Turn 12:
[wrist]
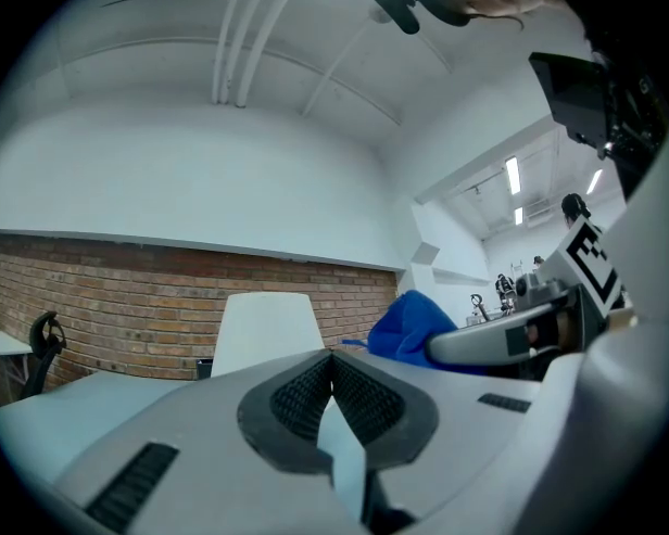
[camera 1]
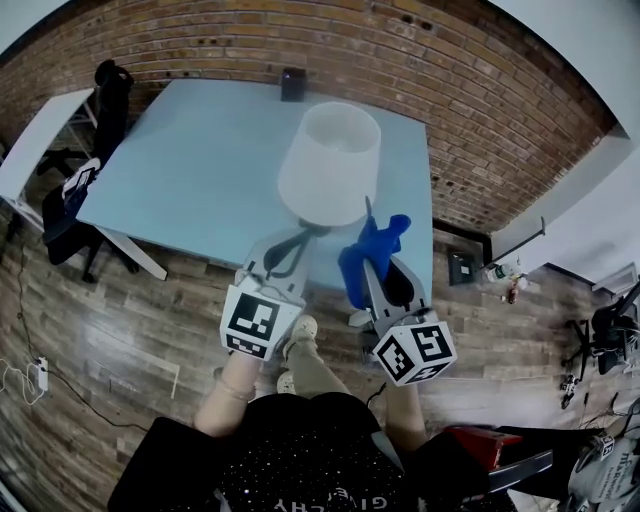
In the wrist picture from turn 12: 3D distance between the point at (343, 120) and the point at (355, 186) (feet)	3.4
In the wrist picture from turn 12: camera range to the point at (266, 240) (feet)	2.8
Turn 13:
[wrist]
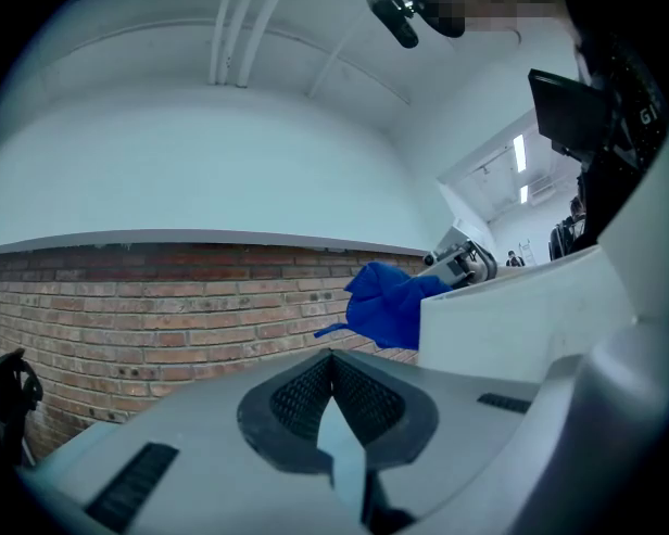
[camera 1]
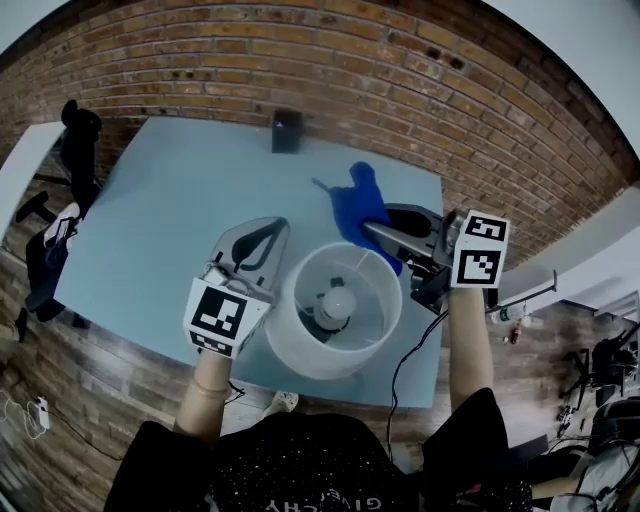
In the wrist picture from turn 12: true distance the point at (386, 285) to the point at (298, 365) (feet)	4.9
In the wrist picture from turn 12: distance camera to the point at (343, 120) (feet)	5.3
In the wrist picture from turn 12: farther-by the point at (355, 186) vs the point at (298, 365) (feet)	4.5
